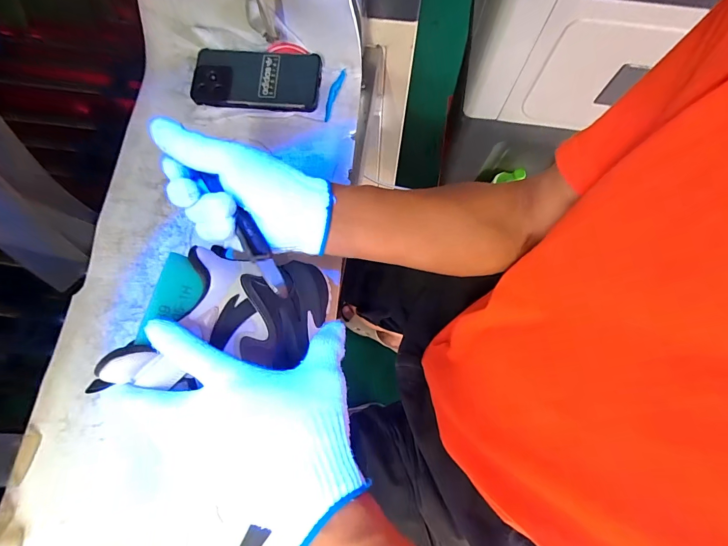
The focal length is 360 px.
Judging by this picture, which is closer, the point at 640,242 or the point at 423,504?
the point at 640,242

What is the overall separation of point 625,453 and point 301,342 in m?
0.239

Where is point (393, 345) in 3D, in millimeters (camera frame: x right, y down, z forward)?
(83, 207, 1028)

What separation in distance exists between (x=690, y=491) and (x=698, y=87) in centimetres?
21.2

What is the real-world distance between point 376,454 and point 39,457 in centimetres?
37.2

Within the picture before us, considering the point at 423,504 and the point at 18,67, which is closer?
the point at 423,504

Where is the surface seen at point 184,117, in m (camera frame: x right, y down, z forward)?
(-0.239, -0.207, 0.481)

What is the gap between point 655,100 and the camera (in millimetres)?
230

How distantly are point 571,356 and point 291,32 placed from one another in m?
0.497

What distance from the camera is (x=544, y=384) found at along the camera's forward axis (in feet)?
0.980

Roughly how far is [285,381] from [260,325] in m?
0.066

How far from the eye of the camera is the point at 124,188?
44.7cm

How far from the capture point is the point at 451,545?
436mm

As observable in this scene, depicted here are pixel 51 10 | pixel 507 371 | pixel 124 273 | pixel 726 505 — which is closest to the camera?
pixel 726 505

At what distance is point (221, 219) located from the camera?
300 mm

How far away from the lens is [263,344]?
0.309 m

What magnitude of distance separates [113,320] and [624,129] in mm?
512

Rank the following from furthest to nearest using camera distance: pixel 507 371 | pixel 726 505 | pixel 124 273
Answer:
1. pixel 124 273
2. pixel 507 371
3. pixel 726 505

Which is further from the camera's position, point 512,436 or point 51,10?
point 51,10

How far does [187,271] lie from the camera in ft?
1.037

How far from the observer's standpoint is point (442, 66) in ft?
3.510

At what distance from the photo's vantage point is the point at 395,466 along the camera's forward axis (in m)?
0.479

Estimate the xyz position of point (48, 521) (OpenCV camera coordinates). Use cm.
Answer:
(-31.0, 24.4, 35.5)
